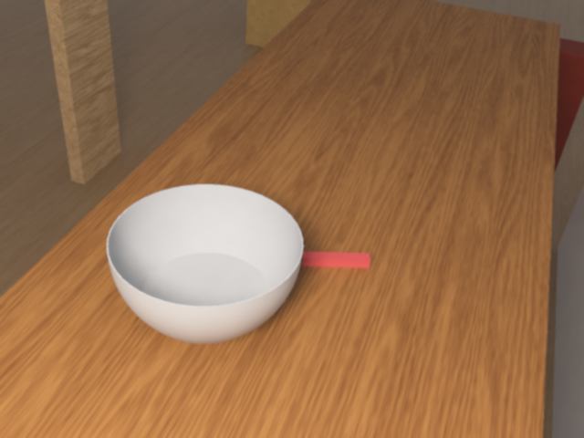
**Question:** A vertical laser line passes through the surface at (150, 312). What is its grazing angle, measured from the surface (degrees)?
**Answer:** 10

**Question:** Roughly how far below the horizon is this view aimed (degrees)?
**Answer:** 37

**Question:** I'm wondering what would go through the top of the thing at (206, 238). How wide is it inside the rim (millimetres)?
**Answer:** 232

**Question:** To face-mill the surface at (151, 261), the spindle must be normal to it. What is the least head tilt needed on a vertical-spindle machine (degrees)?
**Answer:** 55

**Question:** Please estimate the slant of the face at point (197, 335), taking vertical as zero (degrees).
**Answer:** 23

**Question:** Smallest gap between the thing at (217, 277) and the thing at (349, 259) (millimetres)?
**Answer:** 43

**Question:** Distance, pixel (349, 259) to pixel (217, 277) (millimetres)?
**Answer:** 183

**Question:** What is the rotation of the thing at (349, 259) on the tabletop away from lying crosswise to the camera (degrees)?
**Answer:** 3

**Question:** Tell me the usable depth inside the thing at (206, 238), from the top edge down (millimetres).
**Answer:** 93

